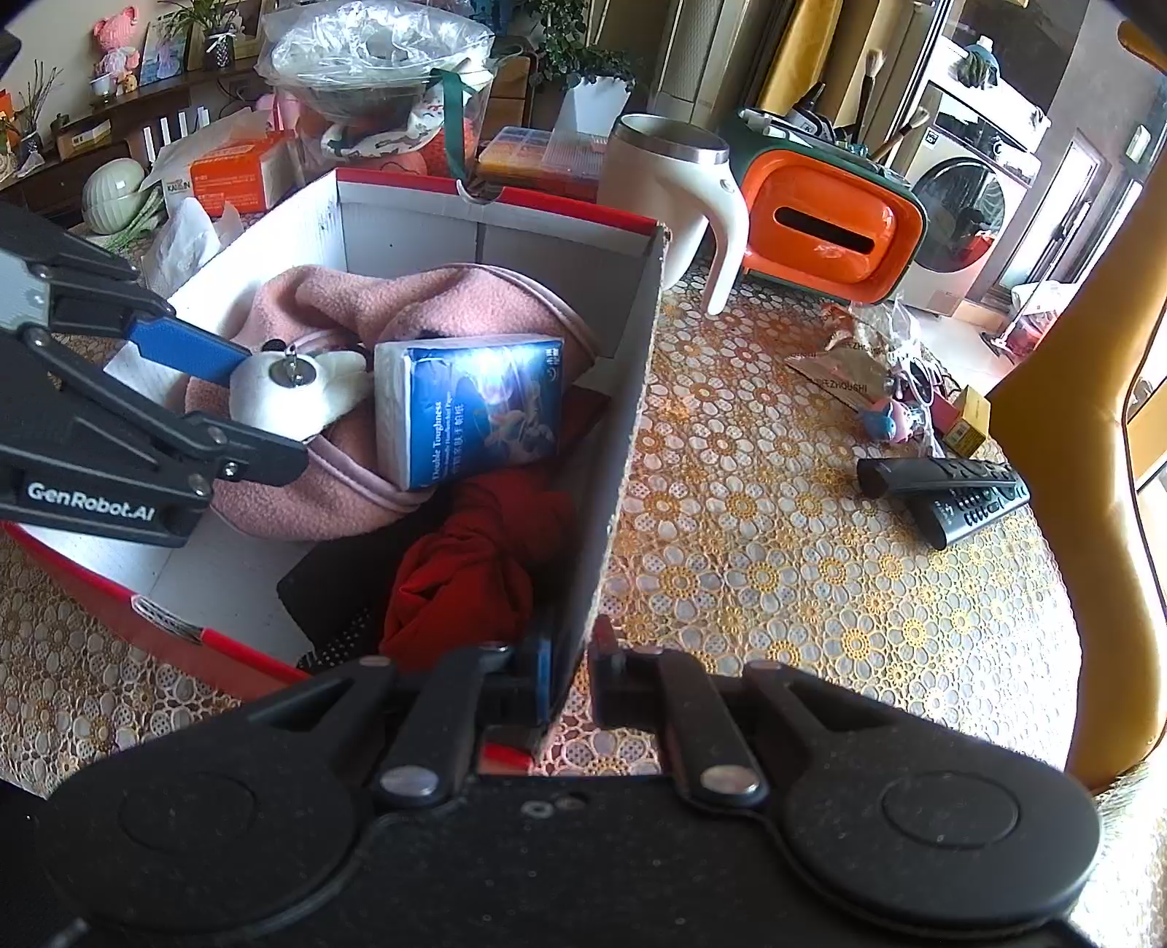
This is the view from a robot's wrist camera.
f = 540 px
- If the image were spun a whole turn in its own plane, would the toy lie to the left or right of the tissue pack?
- left
- An arrow in the image starts at the tissue pack and ends at the toy. Ignoring vertical movement, which way does it point, right or left?
- left
